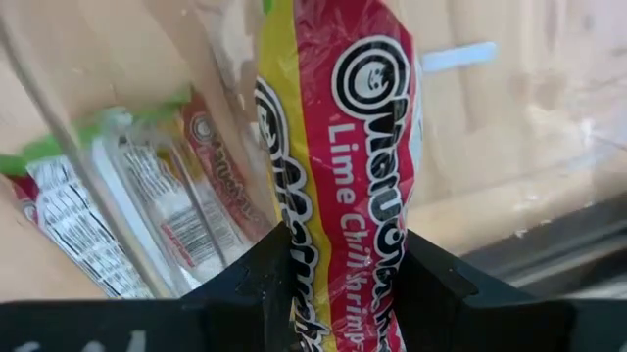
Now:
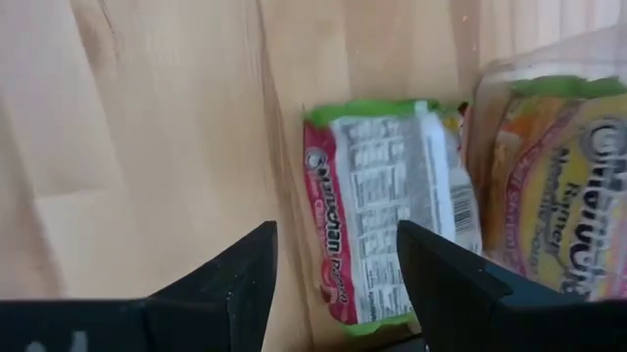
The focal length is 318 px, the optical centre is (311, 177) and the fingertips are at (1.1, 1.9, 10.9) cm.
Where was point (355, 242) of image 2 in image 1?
[96, 284]
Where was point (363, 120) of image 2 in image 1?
[42, 165]
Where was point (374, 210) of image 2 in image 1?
[98, 254]
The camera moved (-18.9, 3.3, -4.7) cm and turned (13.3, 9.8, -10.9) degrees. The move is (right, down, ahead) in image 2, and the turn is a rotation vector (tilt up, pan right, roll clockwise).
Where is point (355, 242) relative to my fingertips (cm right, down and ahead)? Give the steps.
Same point in image 1: (96, 284)
Lens distortion: small
Corrected for the turn = (96, 284) rotated by (-13.3, -9.8, 10.9) degrees = (-57, 338)
Parallax in x = -57 − 355 = -412 px
Pixels from centre = -57 − 311 = -368 px
Depth = (focal length × move right − pixels from centre × move ahead) / parallax = (318 × (-18.9) − (-368) × (-4.7)) / (-412) = (-6010.2 − 1729.6) / (-412) = -7739.8 / (-412) = 18.8 cm
Right of the camera = (x − centre x) × depth / focal length = (355 − 311) × 18.8 / 318 = 2.6 cm
Down from the camera = (y − centre y) × depth / focal length = (242 − 177) × 18.8 / 318 = 3.8 cm
From the fingertips = (right, down, depth) − fingertips = (2.6, 3.8, 18.8) − (1.1, 1.9, 10.9) = (1.5, 1.9, 7.9) cm
Would closing now pinch that exact spot? no
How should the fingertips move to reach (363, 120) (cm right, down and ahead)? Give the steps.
Same point in image 1: (42, 165)
Lens distortion: small
Corrected for the turn = (42, 165) rotated by (-13.3, -9.8, 10.9) degrees = (-66, 177)
Parallax in x = -66 − 363 = -429 px
Pixels from centre = -66 − 311 = -377 px
Depth = (focal length × move right − pixels from centre × move ahead) / parallax = (318 × (-18.9) − (-377) × (-4.7)) / (-429) = (-6010.2 − 1771.9) / (-429) = -7782.1 / (-429) = 18.1 cm
Right of the camera = (x − centre x) × depth / focal length = (363 − 311) × 18.1 / 318 = 3.0 cm
Down from the camera = (y − centre y) × depth / focal length = (120 − 177) × 18.1 / 318 = -3.2 cm
From the fingertips = (right, down, depth) − fingertips = (3.0, -3.2, 18.1) − (1.1, 1.9, 10.9) = (1.9, -5.1, 7.2) cm
Would closing now pinch that exact spot? no
